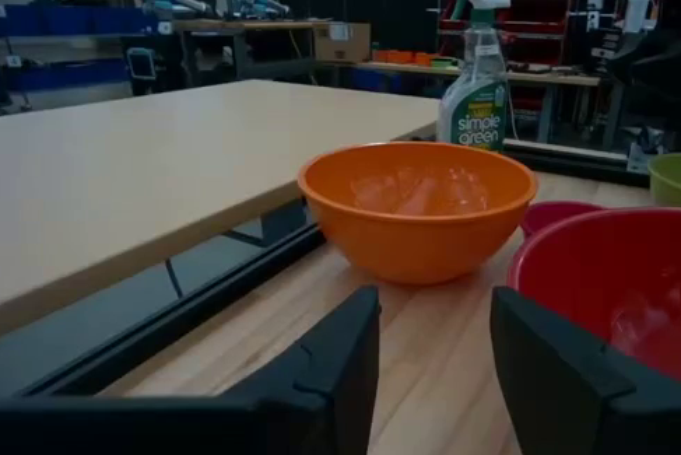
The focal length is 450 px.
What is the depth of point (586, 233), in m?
0.279
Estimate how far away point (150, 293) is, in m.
0.405
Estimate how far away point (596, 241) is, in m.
0.284
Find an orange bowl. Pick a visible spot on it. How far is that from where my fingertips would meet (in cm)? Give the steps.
Where the fingertips would meet: pixel (447, 310), depth ≈ 11.0 cm
Orange bowl: pixel (418, 205), depth ≈ 50.7 cm
Forward = object depth − fingertip depth = 50.7 − 11.0 = 39.7 cm
Right of the fingertips ≈ 0.5 cm
Down from the fingertips ≈ -4.9 cm
Total distance = √(forward² + right² + down²) = √(39.7² + 0.5² + (-4.9)²) = 40.0 cm
